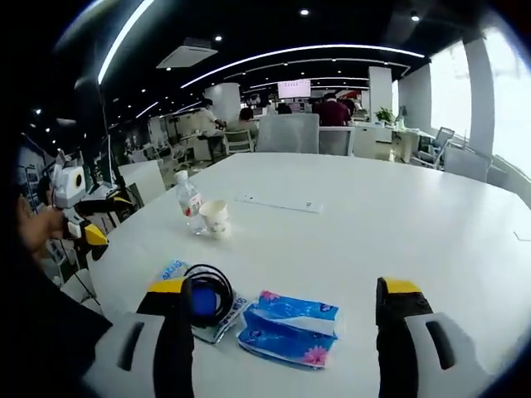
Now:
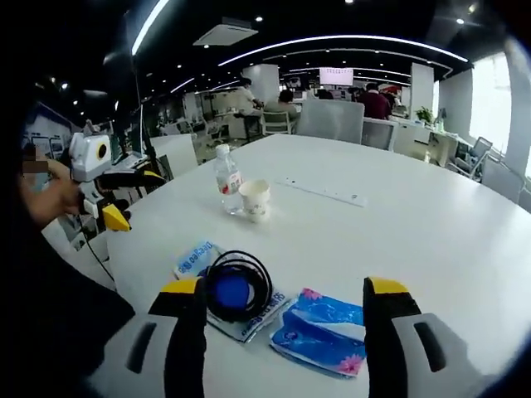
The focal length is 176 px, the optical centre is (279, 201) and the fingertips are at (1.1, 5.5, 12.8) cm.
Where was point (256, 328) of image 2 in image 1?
[223, 329]
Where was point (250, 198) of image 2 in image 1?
[209, 217]
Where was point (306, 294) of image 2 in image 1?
[265, 296]
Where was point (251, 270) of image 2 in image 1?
[216, 281]
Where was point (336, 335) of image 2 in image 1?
[295, 329]
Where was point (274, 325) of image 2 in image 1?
[238, 325]
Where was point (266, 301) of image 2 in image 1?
[231, 306]
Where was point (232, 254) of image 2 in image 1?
[198, 267]
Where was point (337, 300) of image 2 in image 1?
[294, 299]
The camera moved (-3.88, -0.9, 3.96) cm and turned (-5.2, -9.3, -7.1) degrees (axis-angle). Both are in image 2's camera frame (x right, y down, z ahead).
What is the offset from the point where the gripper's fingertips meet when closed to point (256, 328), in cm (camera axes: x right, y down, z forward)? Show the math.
Same point in image 1: (223, 329)
Lens distortion: too large to triangulate
Depth by eye ~ 20.2 cm
Right of the camera ~ -3.4 cm
Down from the camera ~ 18.3 cm
Offset = (right, down, depth) - fingertips = (-3.4, 18.3, 20.2) - (1.1, 5.5, 12.8) = (-4.5, 12.8, 7.4) cm
Would closing now pinch that exact spot? no
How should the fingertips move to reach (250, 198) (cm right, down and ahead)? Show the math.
Same point in image 1: (209, 217)
Lens distortion: too large to triangulate
Depth by eye ~ 37.6 cm
Right of the camera ~ -6.4 cm
Down from the camera ~ -0.7 cm
Offset = (right, down, depth) - fingertips = (-6.4, -0.7, 37.6) - (1.1, 5.5, 12.8) = (-7.5, -6.2, 24.8) cm
Would closing now pinch that exact spot? no
